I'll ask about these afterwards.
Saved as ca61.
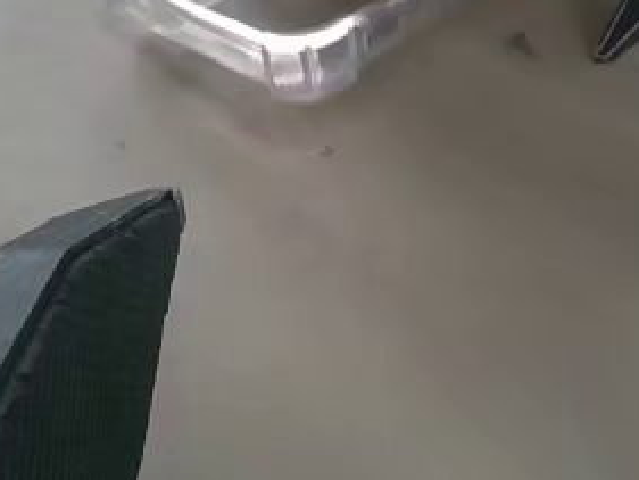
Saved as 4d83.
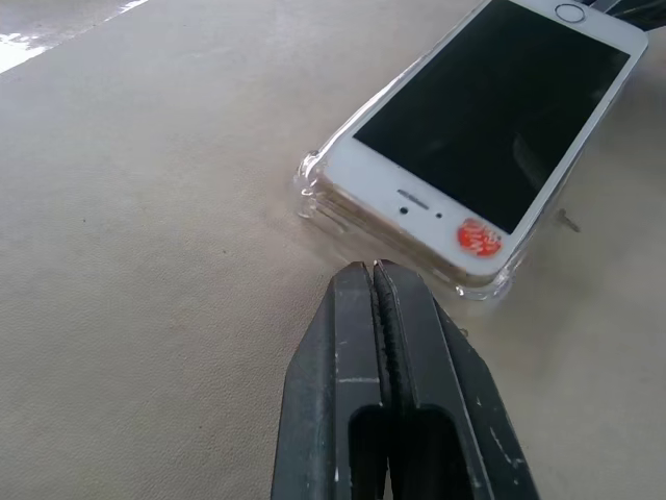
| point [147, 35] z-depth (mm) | 141 |
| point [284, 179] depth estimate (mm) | 119 |
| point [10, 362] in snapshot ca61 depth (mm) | 67 |
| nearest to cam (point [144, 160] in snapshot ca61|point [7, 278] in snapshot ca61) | point [7, 278] in snapshot ca61 |
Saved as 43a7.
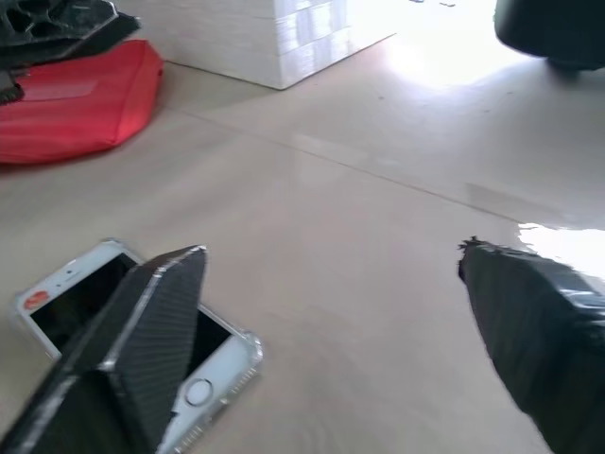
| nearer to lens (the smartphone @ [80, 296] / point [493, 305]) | point [493, 305] |
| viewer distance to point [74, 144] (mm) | 286 |
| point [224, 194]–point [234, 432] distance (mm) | 146 |
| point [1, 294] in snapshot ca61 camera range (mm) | 73 |
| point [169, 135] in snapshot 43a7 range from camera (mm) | 316 |
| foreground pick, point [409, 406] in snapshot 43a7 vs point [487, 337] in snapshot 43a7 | point [487, 337] in snapshot 43a7 |
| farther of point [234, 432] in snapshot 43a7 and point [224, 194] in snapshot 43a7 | point [224, 194] in snapshot 43a7 |
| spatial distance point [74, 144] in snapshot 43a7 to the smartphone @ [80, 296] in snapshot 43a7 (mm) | 156 |
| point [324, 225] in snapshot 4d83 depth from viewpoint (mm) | 113 |
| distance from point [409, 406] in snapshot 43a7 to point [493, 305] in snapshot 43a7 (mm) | 62 |
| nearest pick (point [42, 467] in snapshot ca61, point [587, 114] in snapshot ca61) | point [42, 467] in snapshot ca61 |
